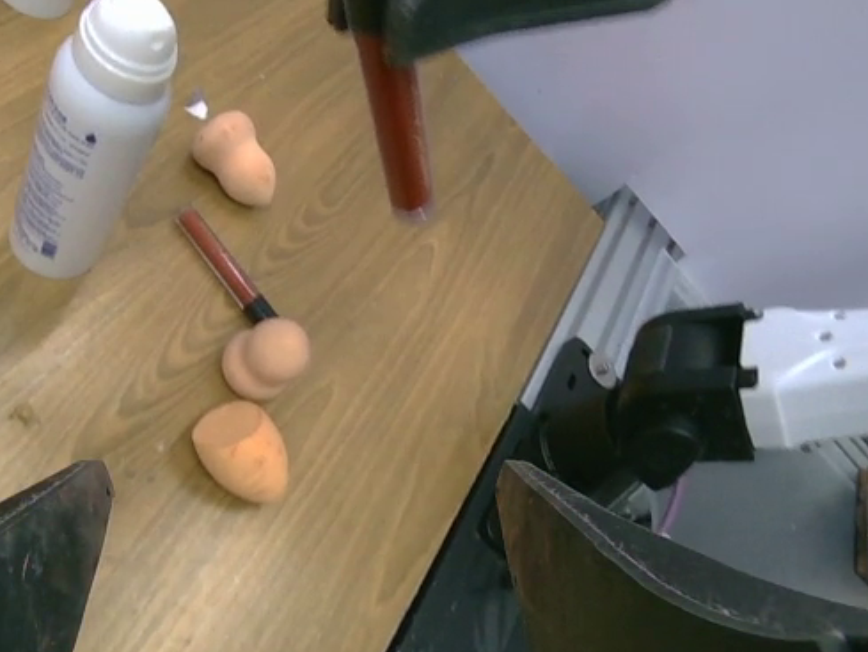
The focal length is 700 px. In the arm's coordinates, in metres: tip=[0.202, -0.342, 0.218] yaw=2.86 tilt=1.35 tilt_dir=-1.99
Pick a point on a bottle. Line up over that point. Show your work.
Bottle: pixel (103, 112)
Where the gripper would land: (90, 601)
Error right in the picture ≈ -0.045 m
Error up in the picture ≈ 0.148 m
Picture right, in the arm's axes = (cos(yaw), sin(yaw)) = (cos(2.86), sin(2.86)) = (-0.961, 0.278)
Picture up, in the arm's axes = (-sin(yaw), cos(yaw)) = (-0.278, -0.961)
Move = error right * picture right + error up * picture up = -0.045 * (-0.961, 0.278) + 0.148 * (-0.278, -0.961) = (0.002, -0.155) m
Goal = tip + move = (0.202, -0.342) + (0.002, -0.155) = (0.204, -0.497) m
Length of the move = sqrt(0.002^2 + (-0.155)^2) = 0.155 m
Lined up already (within 0.02 m)? 0.155 >= 0.02, so no
